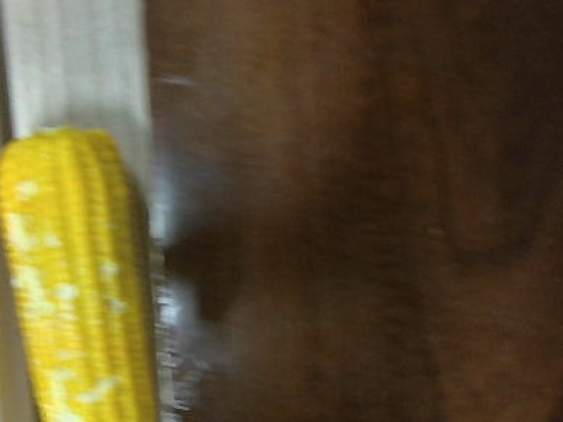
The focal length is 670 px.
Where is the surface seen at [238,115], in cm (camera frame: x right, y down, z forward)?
(-1.3, -2.9, 20.3)

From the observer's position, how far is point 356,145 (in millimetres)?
206

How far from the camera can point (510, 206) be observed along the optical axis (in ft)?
0.694

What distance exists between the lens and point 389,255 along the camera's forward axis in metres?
0.212

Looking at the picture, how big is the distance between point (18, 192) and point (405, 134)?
14.2 cm

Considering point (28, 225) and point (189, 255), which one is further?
point (28, 225)

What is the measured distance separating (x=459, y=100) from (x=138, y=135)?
0.468 ft

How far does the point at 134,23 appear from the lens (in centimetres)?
28.1

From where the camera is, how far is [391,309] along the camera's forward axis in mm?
214

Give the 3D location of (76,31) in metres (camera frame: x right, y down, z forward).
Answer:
(-0.087, -0.076, 0.282)

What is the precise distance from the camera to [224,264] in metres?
0.210

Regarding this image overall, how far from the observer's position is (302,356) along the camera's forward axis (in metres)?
0.215

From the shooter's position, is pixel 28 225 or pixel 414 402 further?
pixel 28 225

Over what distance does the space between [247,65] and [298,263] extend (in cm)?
6.3

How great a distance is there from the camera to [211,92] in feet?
0.663

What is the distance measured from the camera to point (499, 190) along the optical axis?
8.29 inches

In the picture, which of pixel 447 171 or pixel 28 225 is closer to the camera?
pixel 447 171

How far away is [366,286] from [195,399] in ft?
0.215

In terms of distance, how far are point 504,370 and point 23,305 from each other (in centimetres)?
17.3

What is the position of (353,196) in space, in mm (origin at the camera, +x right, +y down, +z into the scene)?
(22, -5, 209)
